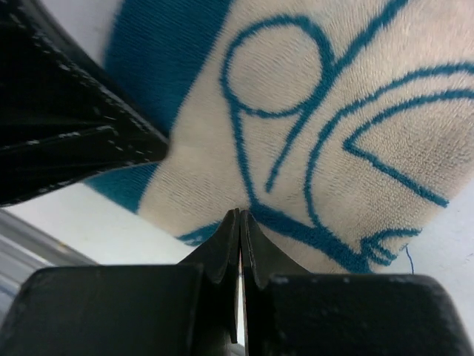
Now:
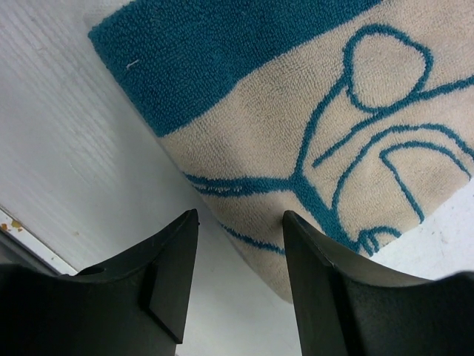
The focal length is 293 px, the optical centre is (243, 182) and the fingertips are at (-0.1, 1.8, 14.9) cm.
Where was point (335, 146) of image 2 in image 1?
[277, 164]
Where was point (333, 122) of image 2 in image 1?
[261, 143]
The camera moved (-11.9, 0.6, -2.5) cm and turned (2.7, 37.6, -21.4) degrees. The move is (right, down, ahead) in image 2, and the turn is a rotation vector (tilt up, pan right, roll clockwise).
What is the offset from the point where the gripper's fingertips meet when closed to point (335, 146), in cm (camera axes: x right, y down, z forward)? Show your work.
Match in image 1: (277, 164)
Lens distortion: small
Corrected for the turn = (277, 164) rotated by (-2.7, -37.6, 21.4) degrees = (75, 152)
Parallax in x = 75 - 335 = -260 px
Pixels from centre = 75 - 243 = -168 px
Depth = (focal length * move right - pixels from centre * move ahead) / parallax = (293 * (-11.9) - (-168) * (-2.5)) / (-260) = (-3486.7 - 420) / (-260) = -3906.7 / (-260) = 15.0 cm
Right of the camera = (x - centre x) * depth / focal length = (335 - 243) * 15.0 / 293 = 4.7 cm
Down from the camera = (y - centre y) * depth / focal length = (146 - 182) * 15.0 / 293 = -1.8 cm
From the fingertips = (right, down, depth) - fingertips = (4.7, -1.8, 15.0) - (-0.1, 1.8, 14.9) = (4.8, -3.6, 0.1) cm
If I closed now, would that point be between the fingertips? no
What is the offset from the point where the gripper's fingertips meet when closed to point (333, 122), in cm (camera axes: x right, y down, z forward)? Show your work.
Match in image 1: (261, 143)
Lens distortion: small
Corrected for the turn = (261, 143) rotated by (-2.7, -37.6, 21.4) degrees = (65, 121)
Parallax in x = 65 - 333 = -268 px
Pixels from centre = 65 - 243 = -178 px
Depth = (focal length * move right - pixels from centre * move ahead) / parallax = (293 * (-11.9) - (-178) * (-2.5)) / (-268) = (-3486.7 - 445) / (-268) = -3931.7 / (-268) = 14.7 cm
Right of the camera = (x - centre x) * depth / focal length = (333 - 243) * 14.7 / 293 = 4.5 cm
Down from the camera = (y - centre y) * depth / focal length = (122 - 182) * 14.7 / 293 = -3.0 cm
From the fingertips = (right, down, depth) - fingertips = (4.5, -3.0, 14.7) - (-0.1, 1.8, 14.9) = (4.6, -4.8, -0.2) cm
If I closed now, would that point be between the fingertips? no
